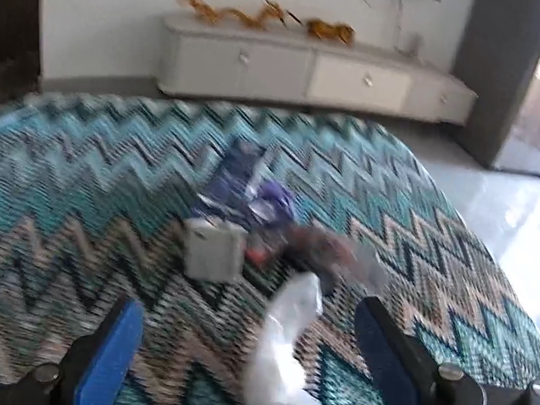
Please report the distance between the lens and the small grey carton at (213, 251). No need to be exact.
Roughly 0.23 m.
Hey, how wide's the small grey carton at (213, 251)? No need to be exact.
That'd be about 0.04 m.
